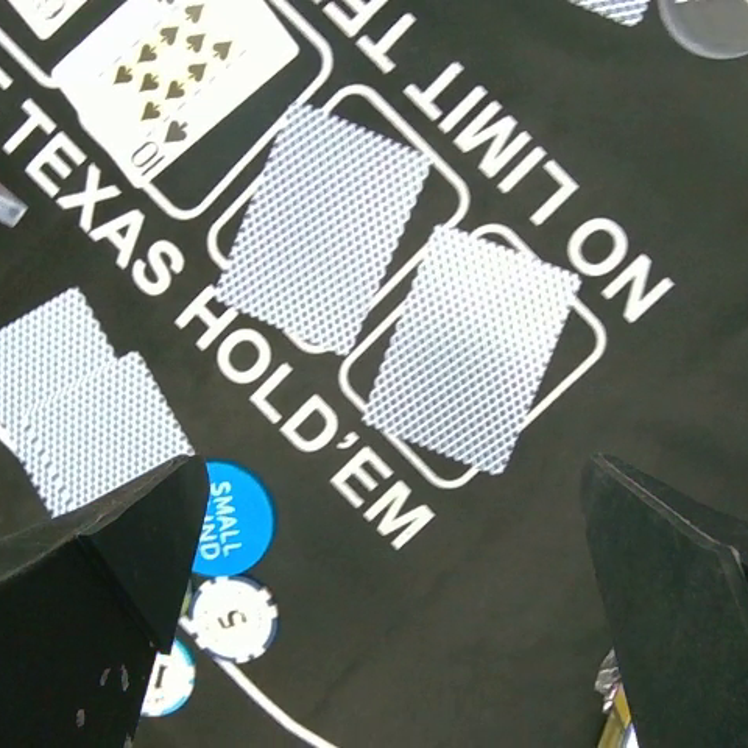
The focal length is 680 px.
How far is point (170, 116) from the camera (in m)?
0.279
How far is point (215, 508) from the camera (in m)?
0.287
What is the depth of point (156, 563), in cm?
12.2
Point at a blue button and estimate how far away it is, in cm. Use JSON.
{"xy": [237, 521], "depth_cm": 28.7}
